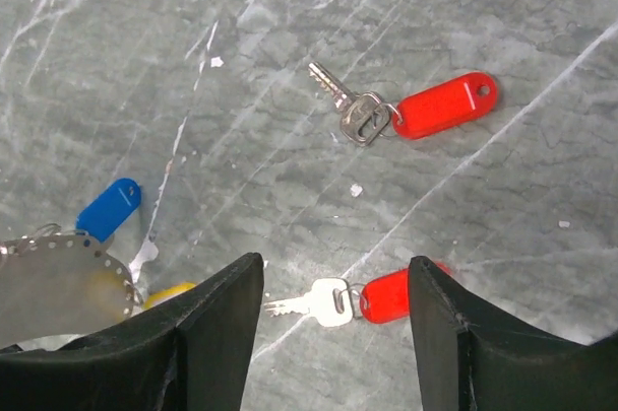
If you faced the camera, which of your ears, right or left, would be farther from the red-headed key near column 459, row 100?
right

Cropping away the lower part of the picture bit by bit, which of the blue tag near column 115, row 204 or the red-headed key near column 459, row 100 is the last to remain?
the red-headed key

Pushed sideways the short way to the frame's border, which border does the blue tag near column 115, row 204 hit, left or right?
left

If the red-headed key near column 459, row 100 and the blue tag near column 115, row 204 were packed in a box in reverse order from how the photo shows them, which side would the blue tag near column 115, row 204 be on, right or left?
right

